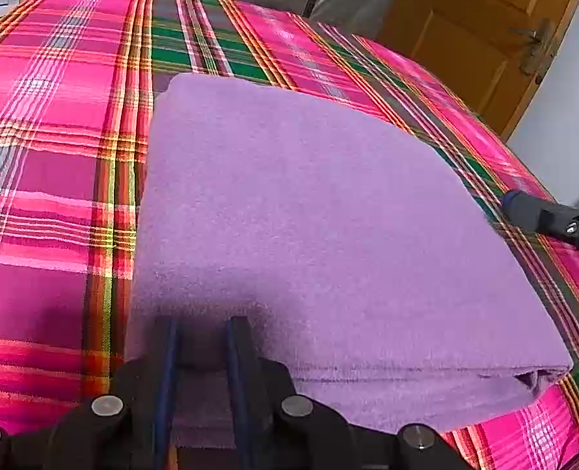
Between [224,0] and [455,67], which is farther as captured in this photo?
[455,67]

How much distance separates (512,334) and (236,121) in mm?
170

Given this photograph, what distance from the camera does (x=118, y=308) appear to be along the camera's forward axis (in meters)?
0.14

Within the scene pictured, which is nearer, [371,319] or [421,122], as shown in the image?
[371,319]

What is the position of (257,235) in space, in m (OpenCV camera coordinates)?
(-0.012, 0.000, 0.149)

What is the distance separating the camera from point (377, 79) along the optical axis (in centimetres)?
53.0

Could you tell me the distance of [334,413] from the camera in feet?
0.26

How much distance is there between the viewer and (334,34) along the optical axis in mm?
672

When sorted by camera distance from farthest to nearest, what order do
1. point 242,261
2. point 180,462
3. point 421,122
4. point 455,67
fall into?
1. point 455,67
2. point 421,122
3. point 242,261
4. point 180,462

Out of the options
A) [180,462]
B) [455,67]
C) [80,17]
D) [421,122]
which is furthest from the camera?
[455,67]

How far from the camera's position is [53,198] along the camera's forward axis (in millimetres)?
163

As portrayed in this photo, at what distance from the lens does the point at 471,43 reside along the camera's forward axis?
1.18 meters

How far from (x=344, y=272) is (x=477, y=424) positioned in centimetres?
10.9

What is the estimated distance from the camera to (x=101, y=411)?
0.07 metres

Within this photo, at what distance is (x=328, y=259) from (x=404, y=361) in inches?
1.94

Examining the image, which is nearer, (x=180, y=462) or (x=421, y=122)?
(x=180, y=462)

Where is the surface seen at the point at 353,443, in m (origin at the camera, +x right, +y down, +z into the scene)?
(0.014, 0.041, 0.071)

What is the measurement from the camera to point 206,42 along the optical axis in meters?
0.40

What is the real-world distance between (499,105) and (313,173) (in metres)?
1.15

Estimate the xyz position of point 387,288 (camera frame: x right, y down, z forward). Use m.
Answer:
(0.040, 0.021, 0.157)

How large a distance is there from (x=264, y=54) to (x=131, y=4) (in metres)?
0.20

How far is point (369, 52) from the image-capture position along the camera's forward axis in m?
0.67

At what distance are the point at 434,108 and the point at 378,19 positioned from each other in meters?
1.54
